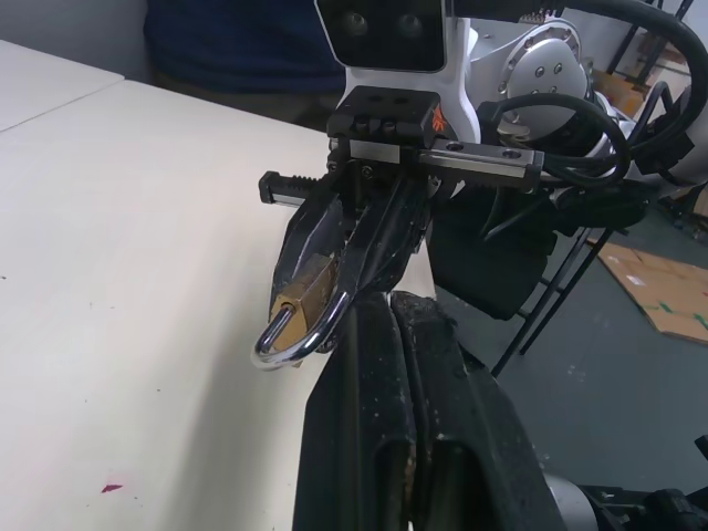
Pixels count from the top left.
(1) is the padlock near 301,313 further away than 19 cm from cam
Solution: Nope
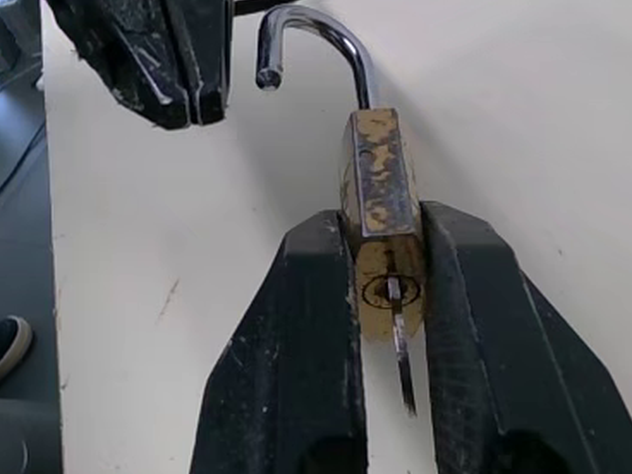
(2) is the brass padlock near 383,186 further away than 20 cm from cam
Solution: Nope
